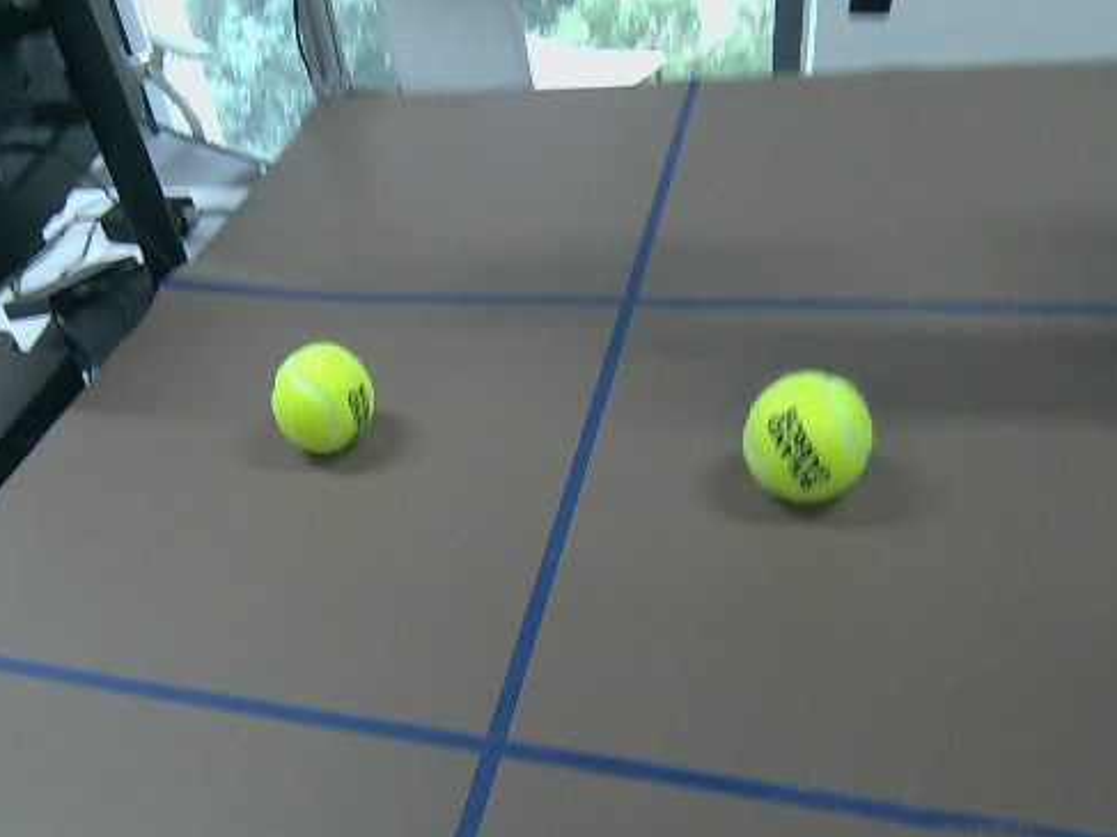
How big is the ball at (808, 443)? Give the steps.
Real size ≈ 7.3 cm
Edge pixels: (808, 372), (808, 503)
Size in pixels = 503 - 372 = 131 px
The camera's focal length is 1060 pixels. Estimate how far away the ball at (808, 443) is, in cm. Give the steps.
Distance from the camera = focal length · real size / size in pixels = 1060 · 7.3 / 131 = 59.1 cm
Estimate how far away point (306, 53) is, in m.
1.130
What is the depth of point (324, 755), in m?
0.539
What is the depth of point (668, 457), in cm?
66.9
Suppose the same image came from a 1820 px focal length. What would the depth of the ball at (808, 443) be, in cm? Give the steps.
Distance from the camera = focal length · real size / size in pixels = 1820 · 7.3 / 131 = 101.4 cm
